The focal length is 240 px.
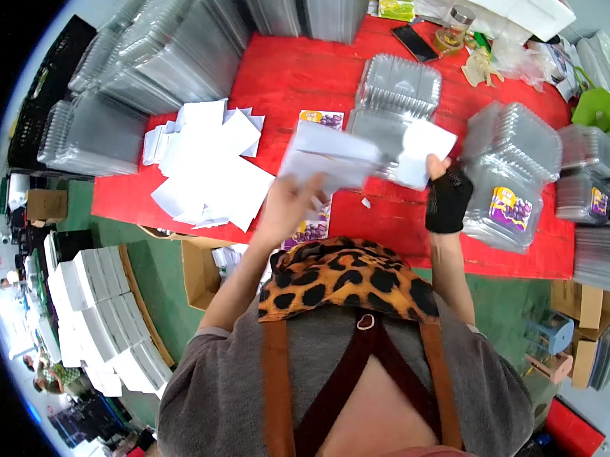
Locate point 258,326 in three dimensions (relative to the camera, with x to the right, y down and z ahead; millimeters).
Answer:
(-48, 94, 215)

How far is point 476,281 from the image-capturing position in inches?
60.64

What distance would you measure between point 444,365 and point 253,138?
0.599m

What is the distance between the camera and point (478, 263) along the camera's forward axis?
52.4 cm

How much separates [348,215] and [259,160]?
27.0 centimetres

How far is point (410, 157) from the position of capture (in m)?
0.291

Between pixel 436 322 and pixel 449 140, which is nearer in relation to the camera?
pixel 436 322

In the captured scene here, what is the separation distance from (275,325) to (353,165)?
229 mm

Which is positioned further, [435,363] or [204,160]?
[204,160]

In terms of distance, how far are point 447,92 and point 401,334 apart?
0.669m

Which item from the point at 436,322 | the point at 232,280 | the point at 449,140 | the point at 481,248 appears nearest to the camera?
the point at 436,322

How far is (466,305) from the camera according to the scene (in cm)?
32.7

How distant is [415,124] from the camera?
0.256 meters

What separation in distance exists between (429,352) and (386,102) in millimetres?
510

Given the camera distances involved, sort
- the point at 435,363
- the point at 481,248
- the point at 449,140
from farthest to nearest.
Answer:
the point at 481,248
the point at 449,140
the point at 435,363

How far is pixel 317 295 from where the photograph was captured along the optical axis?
0.241m

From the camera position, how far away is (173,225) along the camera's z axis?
0.633 metres

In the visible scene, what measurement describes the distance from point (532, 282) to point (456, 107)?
6.503ft

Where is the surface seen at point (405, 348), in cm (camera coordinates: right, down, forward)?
(8.7, 11.0, 18.2)

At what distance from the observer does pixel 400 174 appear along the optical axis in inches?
12.14

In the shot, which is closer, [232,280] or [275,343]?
[275,343]

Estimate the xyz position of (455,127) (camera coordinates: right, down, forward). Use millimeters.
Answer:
(400, -284, 514)

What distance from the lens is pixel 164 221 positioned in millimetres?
646
